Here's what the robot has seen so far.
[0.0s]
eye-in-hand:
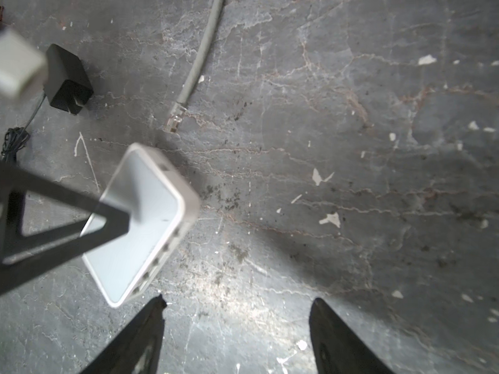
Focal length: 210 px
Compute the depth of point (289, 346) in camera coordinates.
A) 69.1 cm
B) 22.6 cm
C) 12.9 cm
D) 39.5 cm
C
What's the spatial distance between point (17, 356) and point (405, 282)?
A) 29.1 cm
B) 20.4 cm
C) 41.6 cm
C
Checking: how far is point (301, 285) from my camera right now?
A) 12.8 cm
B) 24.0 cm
A
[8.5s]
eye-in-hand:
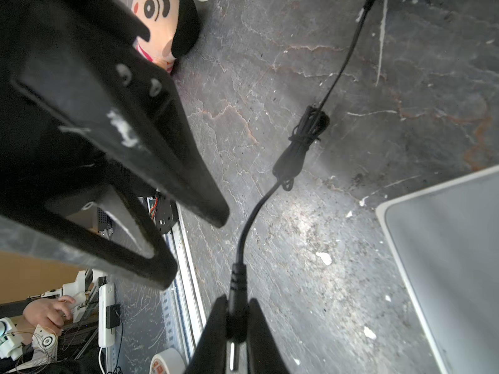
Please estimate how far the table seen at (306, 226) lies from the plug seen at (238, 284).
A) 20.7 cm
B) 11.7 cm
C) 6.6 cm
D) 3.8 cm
B
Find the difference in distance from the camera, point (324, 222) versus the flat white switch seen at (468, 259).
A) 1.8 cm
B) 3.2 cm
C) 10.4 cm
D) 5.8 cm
D
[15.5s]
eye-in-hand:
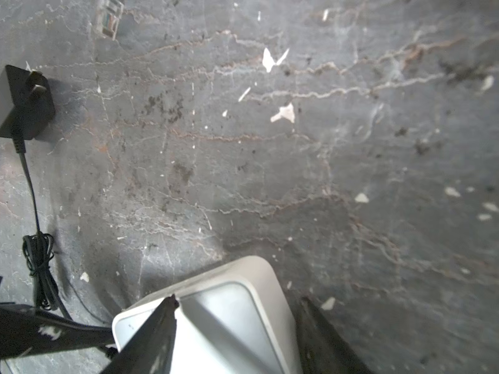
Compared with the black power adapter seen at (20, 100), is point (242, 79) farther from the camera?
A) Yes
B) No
B
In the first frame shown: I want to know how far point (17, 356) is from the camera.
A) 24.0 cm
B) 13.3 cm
A
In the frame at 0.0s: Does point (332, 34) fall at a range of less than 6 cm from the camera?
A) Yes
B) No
B
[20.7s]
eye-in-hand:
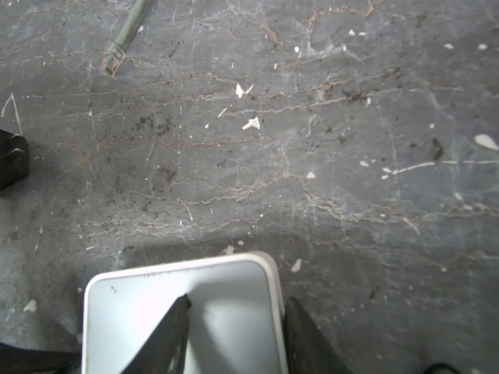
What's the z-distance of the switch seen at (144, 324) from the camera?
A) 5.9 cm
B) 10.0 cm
B
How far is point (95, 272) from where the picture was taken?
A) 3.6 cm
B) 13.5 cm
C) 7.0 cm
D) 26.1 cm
B
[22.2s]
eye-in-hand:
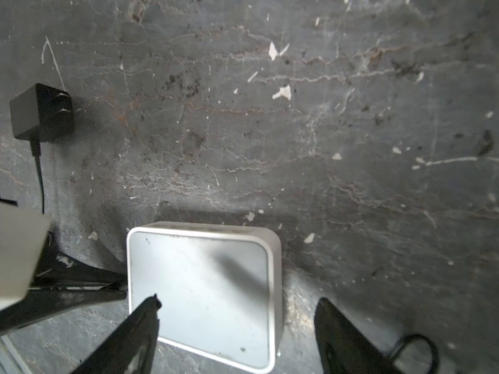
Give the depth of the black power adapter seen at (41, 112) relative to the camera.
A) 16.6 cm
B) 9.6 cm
A
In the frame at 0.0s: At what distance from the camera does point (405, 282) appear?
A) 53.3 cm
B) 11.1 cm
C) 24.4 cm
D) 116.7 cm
B
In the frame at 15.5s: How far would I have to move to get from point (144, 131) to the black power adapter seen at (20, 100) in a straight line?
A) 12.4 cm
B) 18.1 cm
A
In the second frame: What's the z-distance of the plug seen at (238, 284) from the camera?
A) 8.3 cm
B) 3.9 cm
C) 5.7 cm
A
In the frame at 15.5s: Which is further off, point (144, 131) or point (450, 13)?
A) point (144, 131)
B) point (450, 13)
A
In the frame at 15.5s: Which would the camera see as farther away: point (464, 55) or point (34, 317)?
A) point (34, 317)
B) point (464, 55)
A
